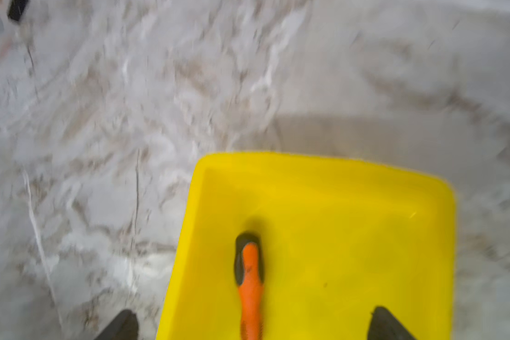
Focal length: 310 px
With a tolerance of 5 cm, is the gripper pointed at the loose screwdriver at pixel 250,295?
no
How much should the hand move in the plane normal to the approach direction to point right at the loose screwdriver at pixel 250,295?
left: 0.1 cm; down: 12.3 cm
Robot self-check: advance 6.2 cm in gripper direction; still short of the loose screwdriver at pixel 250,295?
yes
